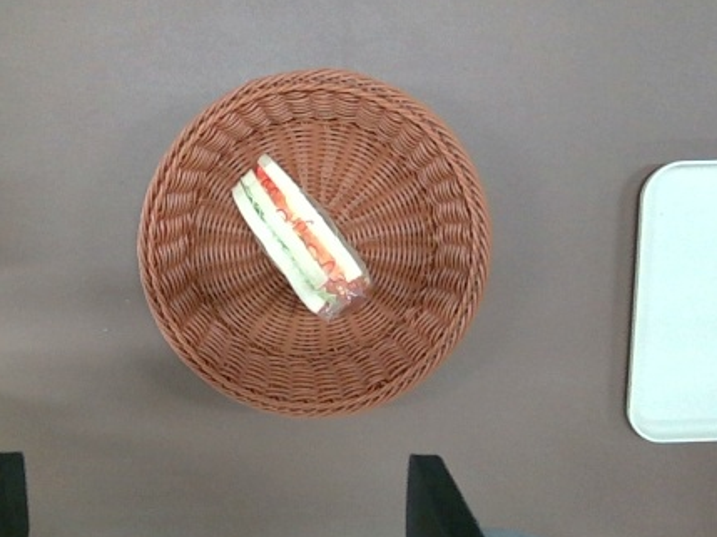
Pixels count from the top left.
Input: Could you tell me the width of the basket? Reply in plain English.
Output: Something like 29 cm.
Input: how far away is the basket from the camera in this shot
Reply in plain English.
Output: 57 cm or so.
